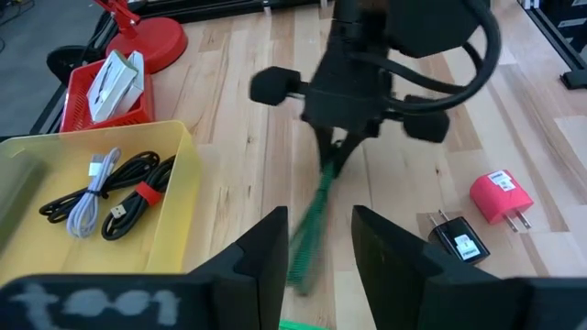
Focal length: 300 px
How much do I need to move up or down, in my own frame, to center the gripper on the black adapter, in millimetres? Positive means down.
89
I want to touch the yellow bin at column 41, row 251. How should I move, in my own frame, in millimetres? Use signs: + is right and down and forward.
-311, 156, 195
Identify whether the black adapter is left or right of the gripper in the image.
right
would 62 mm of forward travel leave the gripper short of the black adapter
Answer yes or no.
yes
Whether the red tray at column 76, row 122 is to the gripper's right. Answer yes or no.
no
